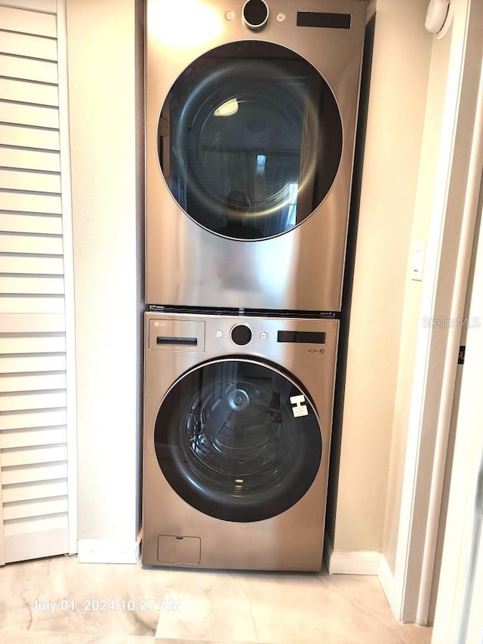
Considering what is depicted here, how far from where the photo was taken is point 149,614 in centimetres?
135

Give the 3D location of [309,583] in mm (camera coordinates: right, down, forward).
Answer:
(235, 910, 1517)

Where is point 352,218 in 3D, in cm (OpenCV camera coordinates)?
(37, -34, 144)

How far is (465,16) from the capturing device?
109cm

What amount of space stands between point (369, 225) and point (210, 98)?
2.03ft

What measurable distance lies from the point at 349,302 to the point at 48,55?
3.91ft

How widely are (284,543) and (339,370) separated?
62 cm

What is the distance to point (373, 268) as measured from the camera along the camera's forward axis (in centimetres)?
140

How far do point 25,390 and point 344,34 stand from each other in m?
1.48

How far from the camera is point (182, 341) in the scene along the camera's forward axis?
140 cm

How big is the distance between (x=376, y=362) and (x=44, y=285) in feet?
3.64

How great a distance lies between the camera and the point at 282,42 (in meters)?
1.26

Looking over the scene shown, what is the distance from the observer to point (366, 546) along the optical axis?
5.10 feet

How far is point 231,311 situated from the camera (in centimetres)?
143

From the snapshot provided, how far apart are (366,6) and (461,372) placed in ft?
3.70

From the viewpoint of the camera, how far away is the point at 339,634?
1.32 m

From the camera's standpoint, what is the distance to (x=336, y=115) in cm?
129

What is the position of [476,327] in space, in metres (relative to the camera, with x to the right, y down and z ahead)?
(0.45, 0.01, 0.83)
